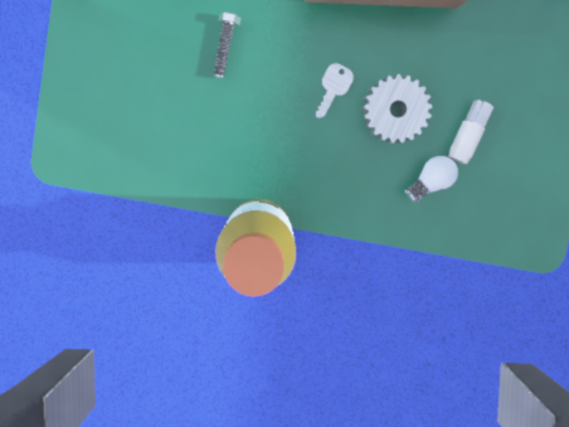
how far away is the gear at pixel (x=408, y=105) from the camera in this shot
Tell me briefly. Maybe 12.9 in.
Say the depth of the bulb at pixel (x=433, y=178). Tell me briefly. I'd say 12.9 in.
Distance of the bottle at pixel (x=256, y=248) from the lens? Tell me briefly. Somewhere near 9.6 in.
what depth is the plug at pixel (x=470, y=132) at
Tell me briefly. Depth: 13.0 in.
